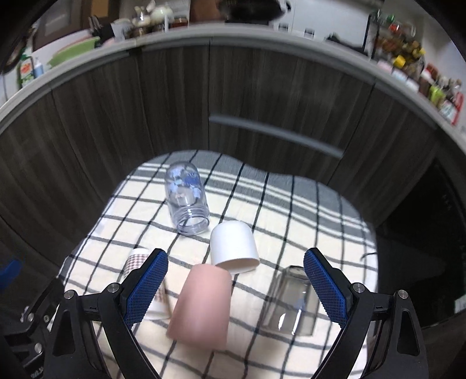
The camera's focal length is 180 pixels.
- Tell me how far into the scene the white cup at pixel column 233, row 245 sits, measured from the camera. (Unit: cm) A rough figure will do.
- 23 centimeters
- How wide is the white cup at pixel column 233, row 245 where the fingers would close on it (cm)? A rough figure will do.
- 6 centimeters
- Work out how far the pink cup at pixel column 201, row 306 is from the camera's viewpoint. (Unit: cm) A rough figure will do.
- 18 centimeters
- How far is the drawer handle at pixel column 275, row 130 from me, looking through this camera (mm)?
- 670 millimeters
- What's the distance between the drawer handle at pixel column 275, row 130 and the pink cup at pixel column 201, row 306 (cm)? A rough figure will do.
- 67 centimeters
